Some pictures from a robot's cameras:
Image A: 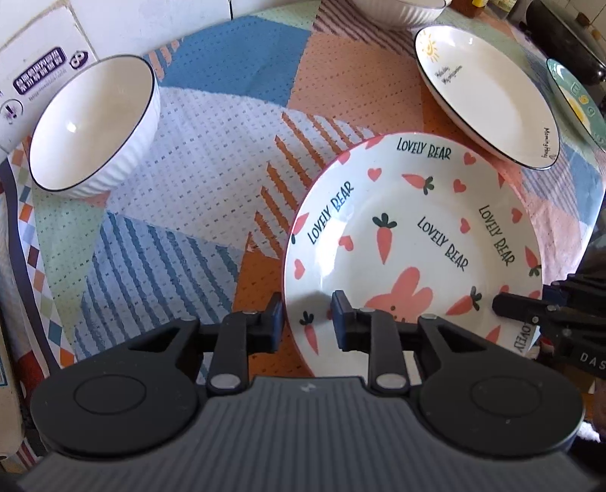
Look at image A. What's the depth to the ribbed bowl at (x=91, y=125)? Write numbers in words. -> seventeen centimetres
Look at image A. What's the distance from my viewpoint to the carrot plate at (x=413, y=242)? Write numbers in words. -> nineteen centimetres
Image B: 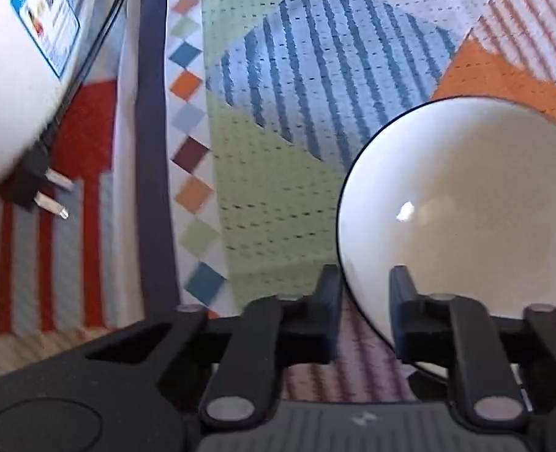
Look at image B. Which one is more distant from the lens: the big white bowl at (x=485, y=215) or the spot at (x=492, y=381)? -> the big white bowl at (x=485, y=215)
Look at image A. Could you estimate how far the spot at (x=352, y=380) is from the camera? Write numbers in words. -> six centimetres
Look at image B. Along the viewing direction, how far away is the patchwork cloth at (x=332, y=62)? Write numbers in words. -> twenty-six centimetres
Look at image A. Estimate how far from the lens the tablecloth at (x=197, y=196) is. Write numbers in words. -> nineteen centimetres
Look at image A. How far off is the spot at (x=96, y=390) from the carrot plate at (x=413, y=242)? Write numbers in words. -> twenty centimetres
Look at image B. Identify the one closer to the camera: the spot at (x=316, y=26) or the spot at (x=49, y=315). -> the spot at (x=49, y=315)
